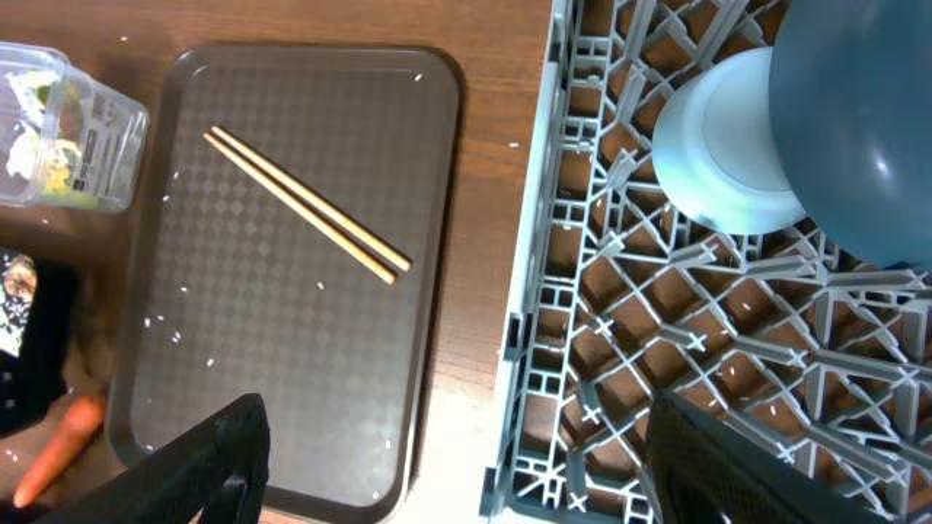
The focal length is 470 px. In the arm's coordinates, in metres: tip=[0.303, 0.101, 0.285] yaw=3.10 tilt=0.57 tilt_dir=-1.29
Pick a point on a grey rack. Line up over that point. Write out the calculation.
Grey rack: at (755, 322)
Going straight down, the gripper lands at: (535, 342)
Gap right in the image ≈ 0.159 m
Gap up in the image ≈ 0.017 m
Image right, in the arm's axes = (cos(yaw), sin(yaw)) = (cos(3.10), sin(3.10)) = (-0.999, 0.042)
Image up, in the arm's axes = (-sin(yaw), cos(yaw)) = (-0.042, -0.999)
Move = gap right × image right + gap up × image up = 0.159 × (-0.999, 0.042) + 0.017 × (-0.042, -0.999) = (-0.160, -0.010) m
Target = tip + move = (0.303, 0.101) + (-0.160, -0.010) = (0.143, 0.091) m
Distance to move = √((-0.160)² + (-0.010)²) = 0.160 m
Lined up before the move (within 0.02 m)? 0.160 ≥ 0.02, so no
